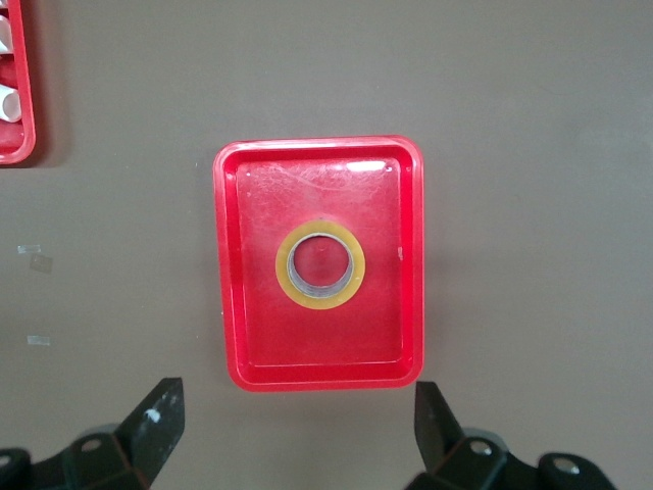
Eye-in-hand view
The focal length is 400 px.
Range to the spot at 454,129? 20.4 inches
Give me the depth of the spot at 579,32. 19.7 inches
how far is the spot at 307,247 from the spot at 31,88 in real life 15.9 inches
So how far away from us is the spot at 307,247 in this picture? 21.3 inches
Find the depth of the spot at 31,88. 19.4 inches
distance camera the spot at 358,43 19.9 inches
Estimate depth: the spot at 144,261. 21.4 inches
